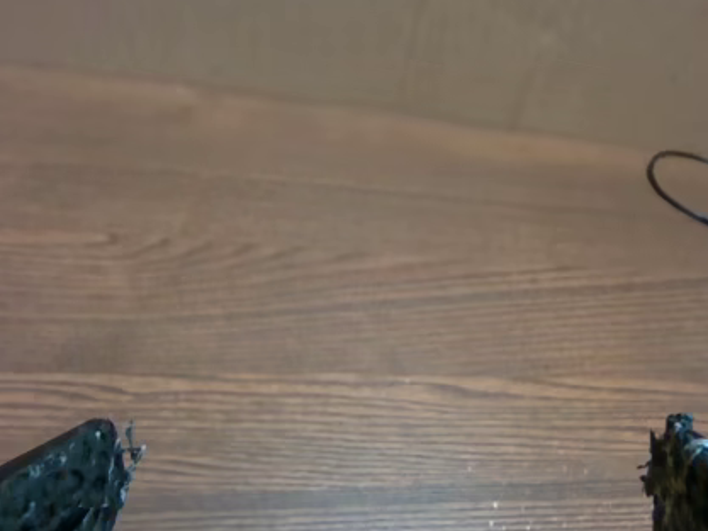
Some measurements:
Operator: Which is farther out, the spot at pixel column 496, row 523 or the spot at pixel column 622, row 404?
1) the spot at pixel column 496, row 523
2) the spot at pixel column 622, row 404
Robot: 2
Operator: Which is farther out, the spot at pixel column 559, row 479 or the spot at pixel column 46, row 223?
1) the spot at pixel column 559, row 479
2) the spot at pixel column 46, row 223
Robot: 2
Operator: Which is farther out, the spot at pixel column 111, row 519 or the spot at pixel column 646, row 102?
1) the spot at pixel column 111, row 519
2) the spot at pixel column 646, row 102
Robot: 2
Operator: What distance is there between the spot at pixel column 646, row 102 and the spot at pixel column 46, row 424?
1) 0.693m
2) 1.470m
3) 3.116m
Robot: 1
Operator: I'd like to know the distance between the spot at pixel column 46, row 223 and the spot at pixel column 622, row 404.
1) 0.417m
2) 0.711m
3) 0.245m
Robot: 1
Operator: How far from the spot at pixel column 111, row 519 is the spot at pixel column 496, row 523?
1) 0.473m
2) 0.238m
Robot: 2
